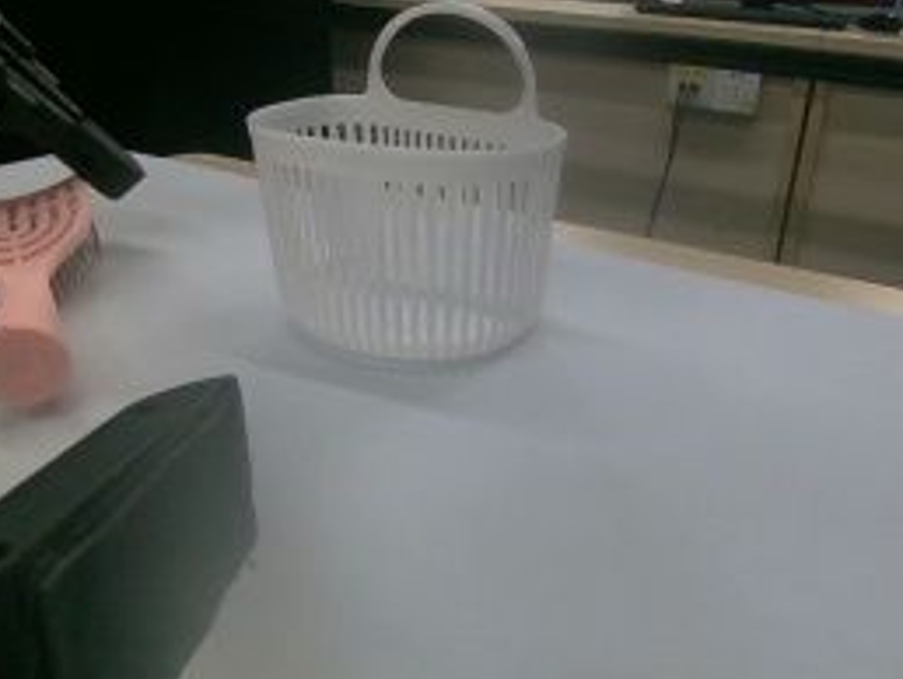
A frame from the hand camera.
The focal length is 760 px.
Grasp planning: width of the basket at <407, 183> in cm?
13 centimetres, roughly.
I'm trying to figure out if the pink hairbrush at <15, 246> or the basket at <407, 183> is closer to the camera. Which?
That would be the basket.
